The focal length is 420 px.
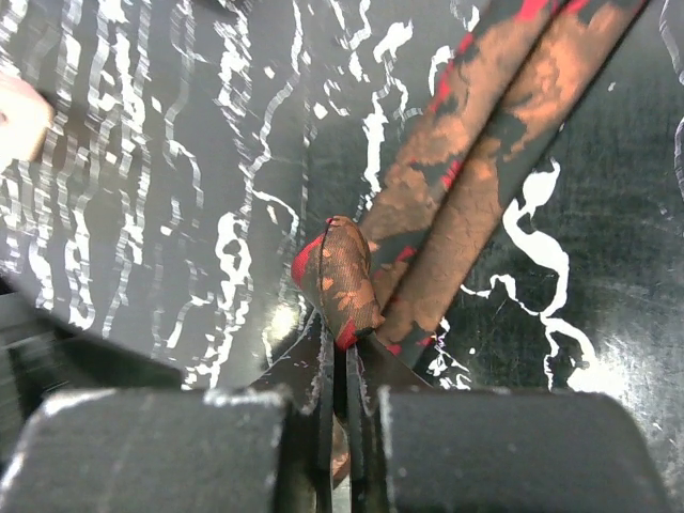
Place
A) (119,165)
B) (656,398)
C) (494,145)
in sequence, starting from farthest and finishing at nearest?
(119,165), (494,145), (656,398)

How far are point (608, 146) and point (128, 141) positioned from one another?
1.024 feet

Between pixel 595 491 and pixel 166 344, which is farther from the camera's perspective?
pixel 166 344

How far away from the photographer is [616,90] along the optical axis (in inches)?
6.70

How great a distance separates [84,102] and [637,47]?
0.39 meters

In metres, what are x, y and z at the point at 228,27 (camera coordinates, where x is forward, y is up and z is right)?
(0.276, 0.156, -0.079)

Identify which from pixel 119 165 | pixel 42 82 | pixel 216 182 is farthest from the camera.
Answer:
pixel 42 82

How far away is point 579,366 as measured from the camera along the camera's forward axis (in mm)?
168

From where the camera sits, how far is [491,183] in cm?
18.7

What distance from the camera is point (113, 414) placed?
3.3 cm

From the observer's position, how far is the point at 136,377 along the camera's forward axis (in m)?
0.19

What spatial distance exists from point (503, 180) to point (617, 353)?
84mm

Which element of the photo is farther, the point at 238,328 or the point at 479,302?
the point at 238,328

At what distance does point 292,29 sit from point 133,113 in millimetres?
148

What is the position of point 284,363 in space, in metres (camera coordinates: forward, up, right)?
(0.093, -0.023, -0.014)

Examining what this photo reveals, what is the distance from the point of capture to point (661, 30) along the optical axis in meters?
0.17

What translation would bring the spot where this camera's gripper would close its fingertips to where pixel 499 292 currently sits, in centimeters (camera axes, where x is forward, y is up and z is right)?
(3.6, 0.6, 7.0)

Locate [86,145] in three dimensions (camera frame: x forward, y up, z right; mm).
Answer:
(341, 95, -214)

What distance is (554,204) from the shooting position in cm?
17.8

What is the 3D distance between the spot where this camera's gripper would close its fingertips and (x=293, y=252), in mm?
95

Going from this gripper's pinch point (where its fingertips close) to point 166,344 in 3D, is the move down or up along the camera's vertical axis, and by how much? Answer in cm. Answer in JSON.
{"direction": "down", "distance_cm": 3.6}

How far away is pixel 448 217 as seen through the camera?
0.637 feet

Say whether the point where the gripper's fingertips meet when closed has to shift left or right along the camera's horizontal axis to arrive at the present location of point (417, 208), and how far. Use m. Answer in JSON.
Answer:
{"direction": "right", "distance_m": 0.035}

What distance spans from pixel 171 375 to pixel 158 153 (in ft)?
0.55

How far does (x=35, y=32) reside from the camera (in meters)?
0.39

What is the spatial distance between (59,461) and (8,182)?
0.48 m

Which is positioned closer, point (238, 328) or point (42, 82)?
point (238, 328)
